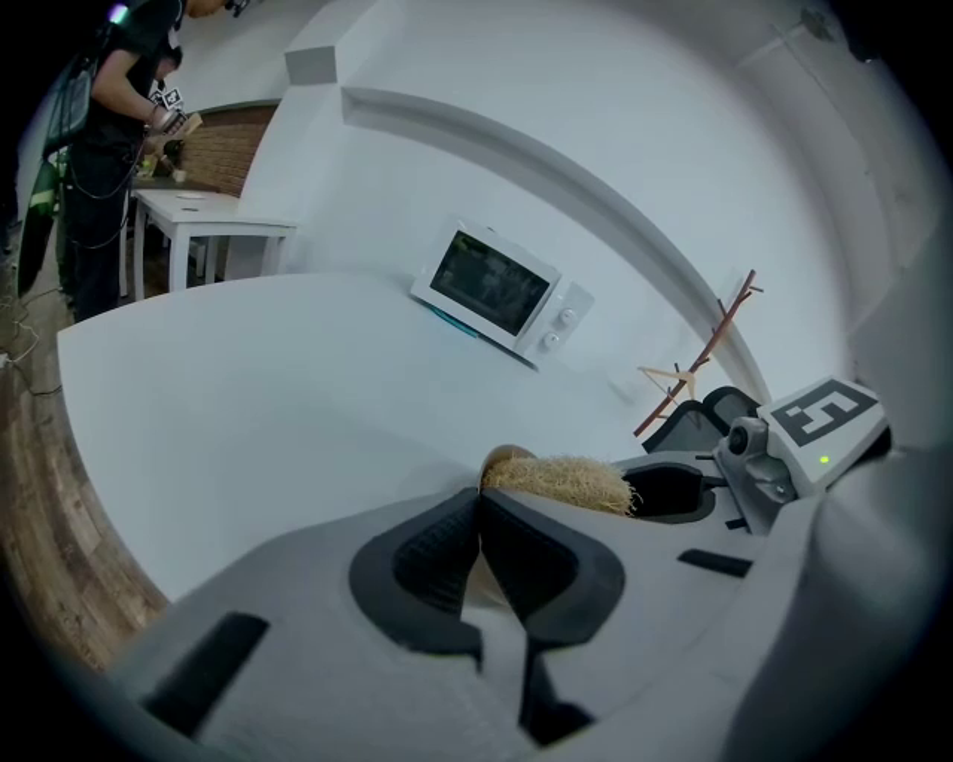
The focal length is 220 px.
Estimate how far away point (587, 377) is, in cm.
107.9
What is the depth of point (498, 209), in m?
0.821
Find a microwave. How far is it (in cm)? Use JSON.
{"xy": [484, 282], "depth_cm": 53.3}
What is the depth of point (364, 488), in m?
0.141
